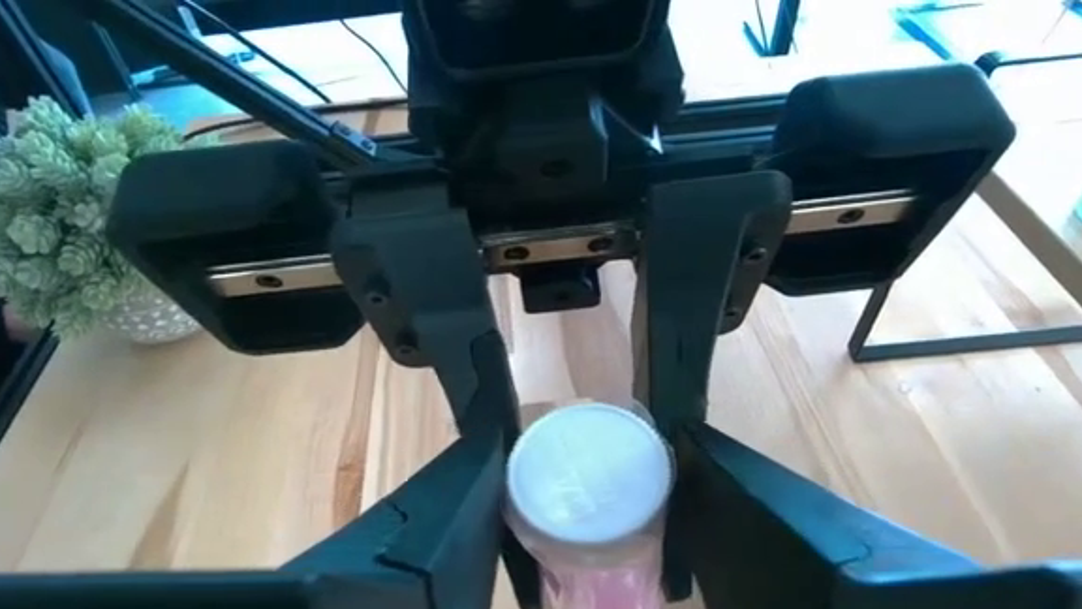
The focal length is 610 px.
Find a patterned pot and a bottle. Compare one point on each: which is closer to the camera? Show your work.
Patterned pot: pixel (145, 320), depth ≈ 37.6 cm
Bottle: pixel (592, 461), depth ≈ 9.6 cm
Comparison: 9.6 < 37.6
Closer to the camera: bottle
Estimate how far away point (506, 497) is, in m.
0.10
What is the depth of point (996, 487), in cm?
30.7
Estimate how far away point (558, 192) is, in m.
0.14
